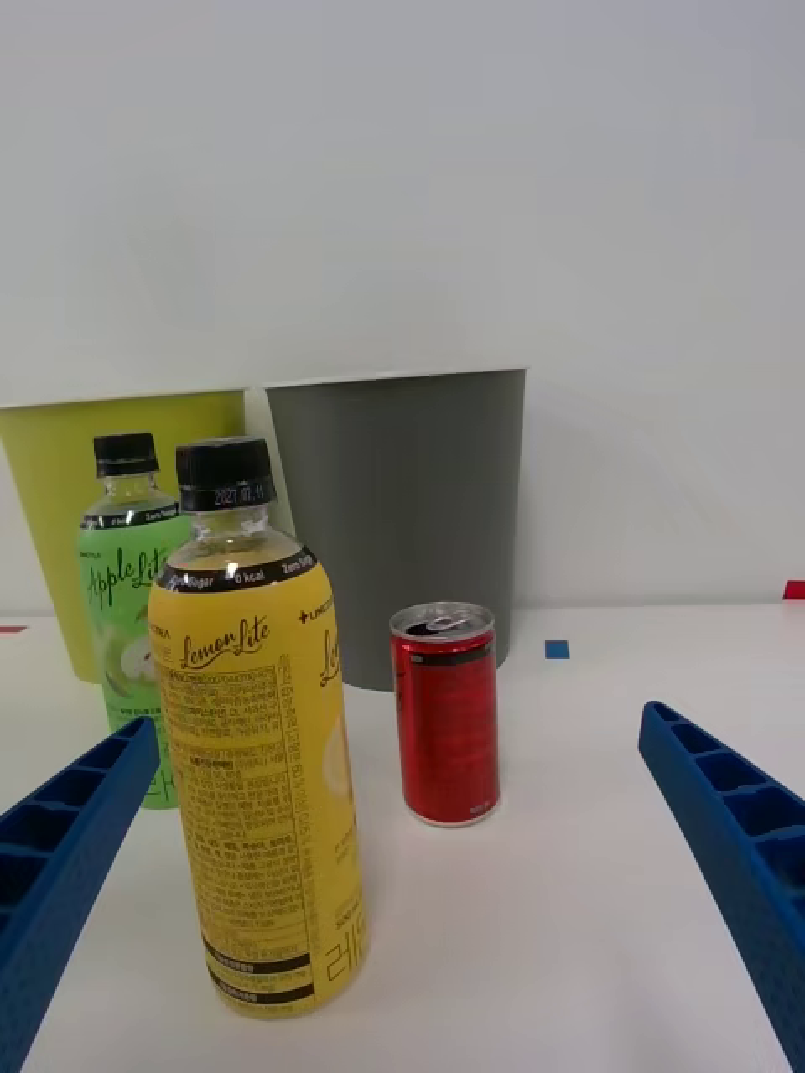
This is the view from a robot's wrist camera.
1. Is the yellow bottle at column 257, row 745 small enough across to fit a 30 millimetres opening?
No
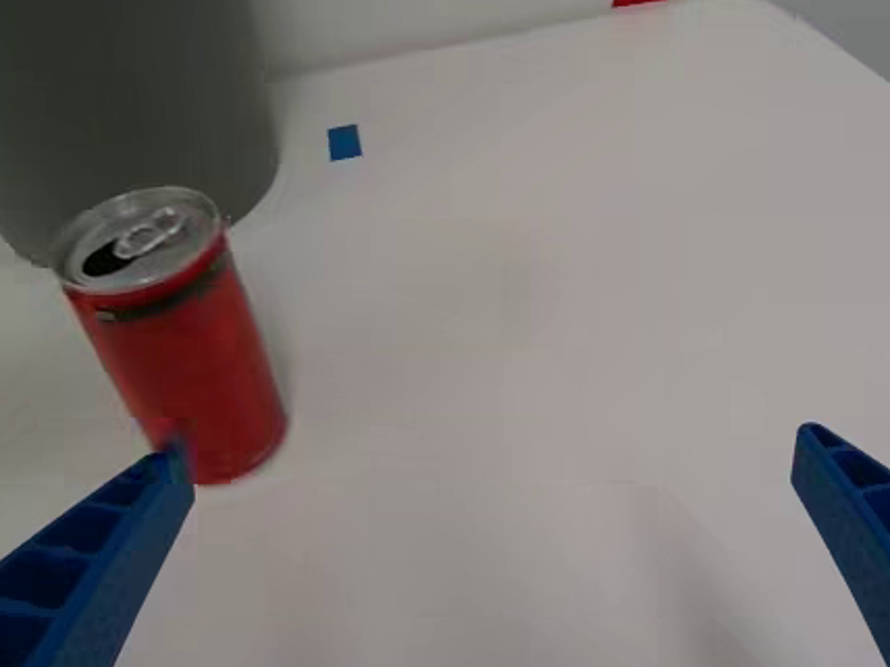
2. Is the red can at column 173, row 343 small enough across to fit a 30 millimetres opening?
No
